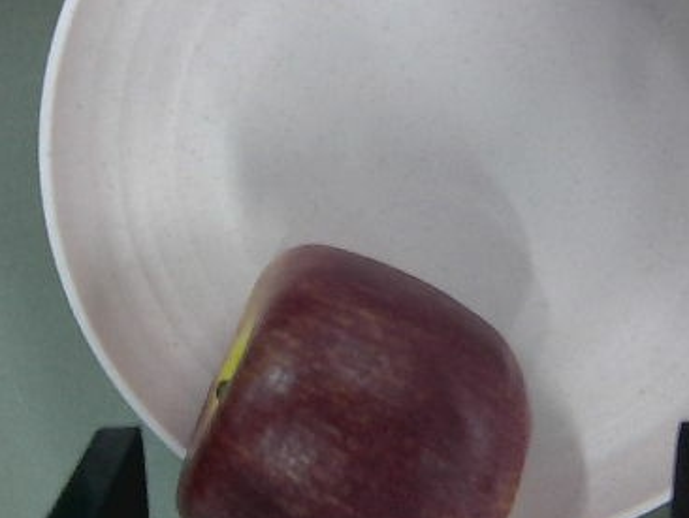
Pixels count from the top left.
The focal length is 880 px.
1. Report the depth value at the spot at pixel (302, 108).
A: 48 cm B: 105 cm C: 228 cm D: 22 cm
D
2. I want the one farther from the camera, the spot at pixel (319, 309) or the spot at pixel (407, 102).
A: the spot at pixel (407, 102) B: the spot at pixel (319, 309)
A
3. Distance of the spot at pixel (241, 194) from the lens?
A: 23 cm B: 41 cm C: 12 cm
A
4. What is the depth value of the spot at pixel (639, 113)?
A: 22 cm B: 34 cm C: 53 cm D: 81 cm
A
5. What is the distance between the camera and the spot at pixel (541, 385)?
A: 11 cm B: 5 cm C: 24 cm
C
